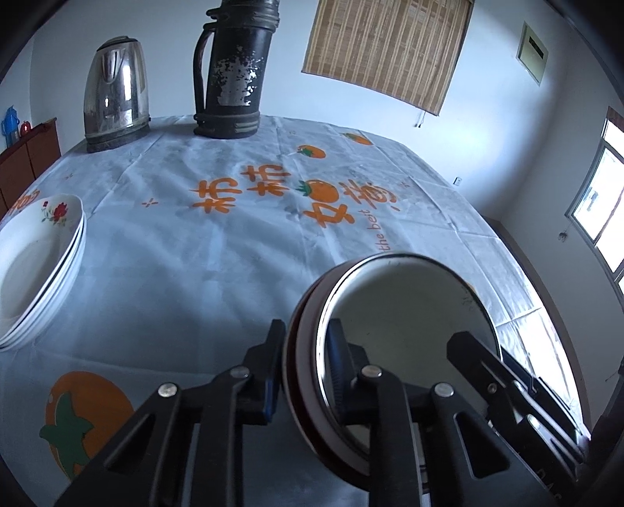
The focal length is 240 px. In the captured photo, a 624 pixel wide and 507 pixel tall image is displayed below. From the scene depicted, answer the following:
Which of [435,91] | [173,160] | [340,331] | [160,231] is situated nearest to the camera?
[340,331]

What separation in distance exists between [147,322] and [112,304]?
0.039 meters

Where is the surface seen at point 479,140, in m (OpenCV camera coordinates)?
(1.738, -1.255, 1.653)

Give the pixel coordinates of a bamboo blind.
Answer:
(386, 51)

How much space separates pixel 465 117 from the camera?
4.875 feet

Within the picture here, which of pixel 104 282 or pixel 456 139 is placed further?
pixel 456 139

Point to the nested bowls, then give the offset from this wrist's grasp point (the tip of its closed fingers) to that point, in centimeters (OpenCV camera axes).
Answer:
(406, 312), offset (5.9, -0.8, -0.1)

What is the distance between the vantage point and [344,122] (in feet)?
5.101

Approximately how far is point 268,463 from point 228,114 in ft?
1.554

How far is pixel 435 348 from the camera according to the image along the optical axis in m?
0.125

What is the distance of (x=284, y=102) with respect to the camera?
139.4cm

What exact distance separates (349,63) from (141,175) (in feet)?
5.590

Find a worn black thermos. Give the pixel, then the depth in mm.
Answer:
(232,74), 294 mm

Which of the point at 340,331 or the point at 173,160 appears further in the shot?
the point at 173,160

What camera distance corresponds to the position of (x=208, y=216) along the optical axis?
223mm

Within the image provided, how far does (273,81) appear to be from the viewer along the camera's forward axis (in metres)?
1.262

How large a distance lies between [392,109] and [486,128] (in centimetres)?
112.1

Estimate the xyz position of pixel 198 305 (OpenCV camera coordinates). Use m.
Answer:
(-0.076, 0.028, 0.158)

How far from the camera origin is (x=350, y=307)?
12.0cm

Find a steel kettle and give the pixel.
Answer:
[117, 92]

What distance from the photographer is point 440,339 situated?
124 millimetres
